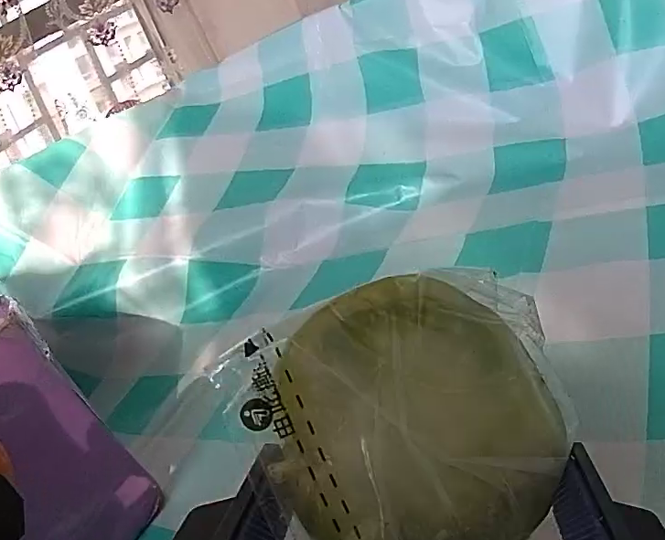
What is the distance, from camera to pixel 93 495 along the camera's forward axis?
230 millimetres

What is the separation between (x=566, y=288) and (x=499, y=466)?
18.1 centimetres

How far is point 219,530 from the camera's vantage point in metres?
0.087

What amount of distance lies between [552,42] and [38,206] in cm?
45.6

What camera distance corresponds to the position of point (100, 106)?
3.984ft

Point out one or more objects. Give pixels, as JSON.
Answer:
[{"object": "clear plastic bag", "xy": [421, 434]}]

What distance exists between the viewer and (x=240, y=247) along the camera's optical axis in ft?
1.434

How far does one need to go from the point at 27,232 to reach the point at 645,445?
1.583ft

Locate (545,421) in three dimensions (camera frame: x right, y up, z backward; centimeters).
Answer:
(4.3, -3.1, -10.5)

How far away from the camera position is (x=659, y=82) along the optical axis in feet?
1.140

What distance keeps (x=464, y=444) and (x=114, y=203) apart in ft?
1.579

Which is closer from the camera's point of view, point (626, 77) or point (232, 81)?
point (626, 77)

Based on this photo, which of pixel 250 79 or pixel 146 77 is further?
pixel 146 77

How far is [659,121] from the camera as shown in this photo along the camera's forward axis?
34.1cm

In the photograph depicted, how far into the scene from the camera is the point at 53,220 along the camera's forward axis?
0.464m

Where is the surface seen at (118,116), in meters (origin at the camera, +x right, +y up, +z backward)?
(-0.229, 0.162, -0.550)

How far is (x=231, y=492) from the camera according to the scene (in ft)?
0.801
